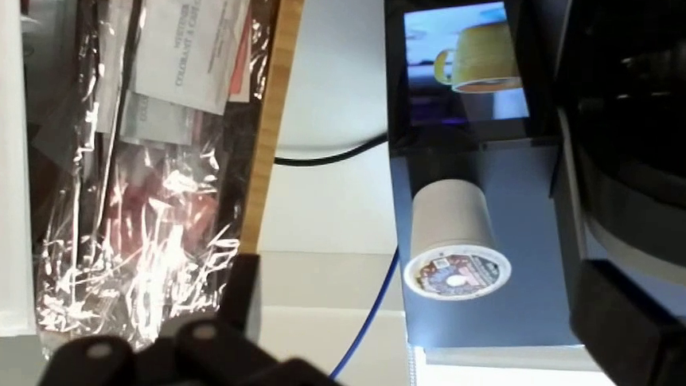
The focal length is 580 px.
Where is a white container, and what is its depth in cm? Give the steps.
Location: (455, 270)
Edges: (453, 300), (469, 182)
Span in pixels = sqrt((469 - 453)**2 + (300 - 182)**2) = 119 px
True span ~ 5.9 cm
Depth = focal length * true span / span in pixels = 580 * 5.9 / 119 = 28.8 cm
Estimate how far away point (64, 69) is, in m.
0.296
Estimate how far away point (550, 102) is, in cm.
28.2
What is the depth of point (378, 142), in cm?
72.6
